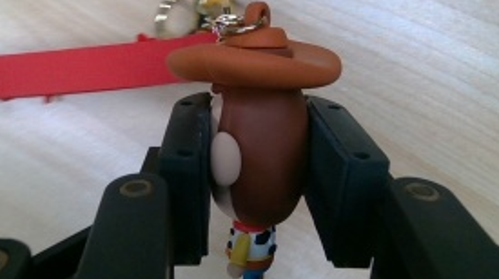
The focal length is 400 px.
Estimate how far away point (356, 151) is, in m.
0.077
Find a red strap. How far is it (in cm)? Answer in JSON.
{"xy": [48, 73], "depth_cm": 15.2}
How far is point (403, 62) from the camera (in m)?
0.162
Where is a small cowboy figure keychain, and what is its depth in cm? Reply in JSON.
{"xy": [258, 66], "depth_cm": 8.6}
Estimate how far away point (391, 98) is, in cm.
16.3
